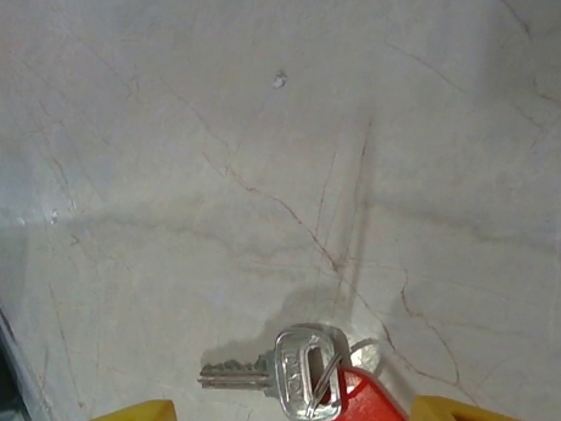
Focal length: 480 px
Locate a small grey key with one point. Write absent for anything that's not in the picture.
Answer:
(290, 374)
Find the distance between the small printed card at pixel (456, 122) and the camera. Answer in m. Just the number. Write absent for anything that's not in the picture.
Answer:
absent
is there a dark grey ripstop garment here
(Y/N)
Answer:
N.
